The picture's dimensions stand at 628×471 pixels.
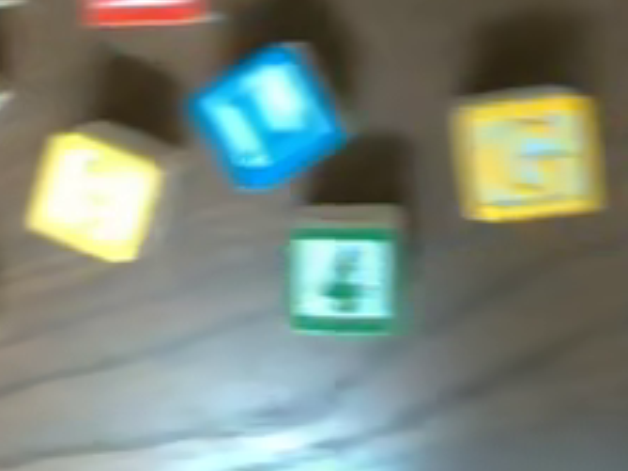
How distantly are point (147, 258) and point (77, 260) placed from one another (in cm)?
2.4

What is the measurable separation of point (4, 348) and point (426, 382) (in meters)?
0.139

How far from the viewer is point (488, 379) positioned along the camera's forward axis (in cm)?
28.6

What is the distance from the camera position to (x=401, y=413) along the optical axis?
0.957 feet

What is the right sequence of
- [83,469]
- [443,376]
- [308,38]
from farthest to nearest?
[83,469] > [443,376] > [308,38]

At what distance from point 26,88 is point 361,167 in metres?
0.107

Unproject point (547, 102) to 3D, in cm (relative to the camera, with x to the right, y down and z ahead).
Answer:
(5.8, -3.4, 23.5)

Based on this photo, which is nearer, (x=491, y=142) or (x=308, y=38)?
(x=491, y=142)

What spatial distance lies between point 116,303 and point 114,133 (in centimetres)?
5.9

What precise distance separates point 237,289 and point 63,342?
0.205 ft

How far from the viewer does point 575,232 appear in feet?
0.895

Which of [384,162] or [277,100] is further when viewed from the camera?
[384,162]

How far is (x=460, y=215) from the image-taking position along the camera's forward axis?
0.275 m

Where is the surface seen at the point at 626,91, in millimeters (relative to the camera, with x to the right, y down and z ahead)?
(87, -40, 262)

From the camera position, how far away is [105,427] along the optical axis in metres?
0.304

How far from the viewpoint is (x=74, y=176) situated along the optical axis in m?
0.252

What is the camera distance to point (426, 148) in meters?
0.271

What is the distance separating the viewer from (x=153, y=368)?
0.297 meters

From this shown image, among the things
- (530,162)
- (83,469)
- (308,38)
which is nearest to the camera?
(530,162)

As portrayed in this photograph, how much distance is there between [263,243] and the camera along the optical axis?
283mm

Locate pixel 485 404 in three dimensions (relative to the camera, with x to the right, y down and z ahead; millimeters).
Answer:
(52, 52, 288)

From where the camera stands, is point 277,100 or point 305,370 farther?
point 305,370
